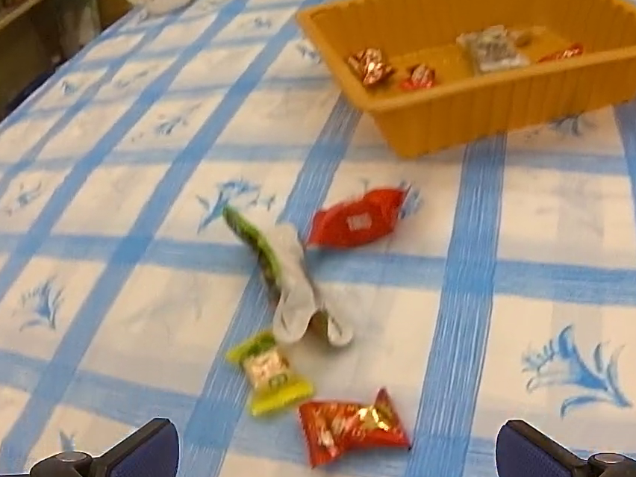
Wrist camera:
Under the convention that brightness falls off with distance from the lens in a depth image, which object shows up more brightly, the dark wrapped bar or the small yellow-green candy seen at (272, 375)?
the small yellow-green candy
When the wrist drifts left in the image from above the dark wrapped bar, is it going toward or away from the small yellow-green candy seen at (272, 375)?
toward
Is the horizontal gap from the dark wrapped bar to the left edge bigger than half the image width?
yes
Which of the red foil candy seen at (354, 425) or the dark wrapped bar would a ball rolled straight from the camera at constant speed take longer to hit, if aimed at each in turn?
the dark wrapped bar
